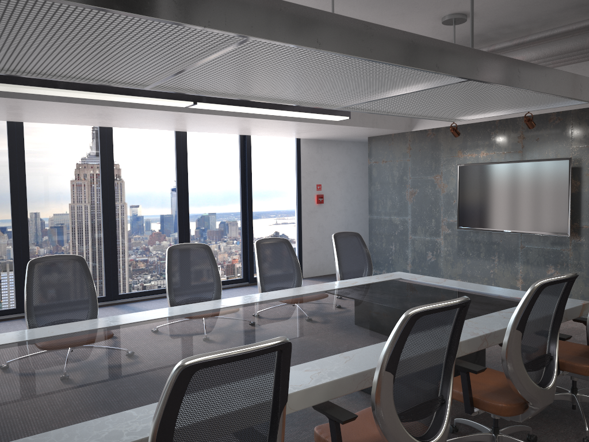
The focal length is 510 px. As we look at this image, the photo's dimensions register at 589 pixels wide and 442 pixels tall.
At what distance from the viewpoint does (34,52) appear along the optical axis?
8.24ft

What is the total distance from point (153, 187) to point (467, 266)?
4843 mm

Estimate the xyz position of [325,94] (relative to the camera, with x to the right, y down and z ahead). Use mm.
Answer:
(227, -930, 3759)

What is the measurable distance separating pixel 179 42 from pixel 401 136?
21.3 ft

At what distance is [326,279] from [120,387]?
277 inches

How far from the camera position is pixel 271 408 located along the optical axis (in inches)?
68.6

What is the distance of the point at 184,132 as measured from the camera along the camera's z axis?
315 inches

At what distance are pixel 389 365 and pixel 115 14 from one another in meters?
1.76

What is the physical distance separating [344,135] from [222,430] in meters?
7.46

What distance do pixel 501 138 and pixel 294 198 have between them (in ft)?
12.2

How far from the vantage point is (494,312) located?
138 inches

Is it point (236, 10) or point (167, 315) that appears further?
point (167, 315)

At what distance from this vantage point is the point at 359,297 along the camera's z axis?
4.09 meters

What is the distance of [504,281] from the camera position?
7051 mm

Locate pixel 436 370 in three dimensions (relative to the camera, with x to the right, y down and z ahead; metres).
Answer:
(0.65, 0.68, 2.33)

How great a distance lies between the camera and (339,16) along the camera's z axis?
100 inches

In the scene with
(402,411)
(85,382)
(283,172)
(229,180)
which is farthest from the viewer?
(283,172)

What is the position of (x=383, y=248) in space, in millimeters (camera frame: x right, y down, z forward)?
(1548, 486, 8884)

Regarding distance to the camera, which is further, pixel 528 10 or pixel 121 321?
pixel 528 10

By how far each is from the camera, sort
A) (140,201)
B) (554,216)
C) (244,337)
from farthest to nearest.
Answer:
1. (140,201)
2. (554,216)
3. (244,337)

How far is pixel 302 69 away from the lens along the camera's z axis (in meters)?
2.98

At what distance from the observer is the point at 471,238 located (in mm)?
7441

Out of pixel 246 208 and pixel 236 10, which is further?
pixel 246 208
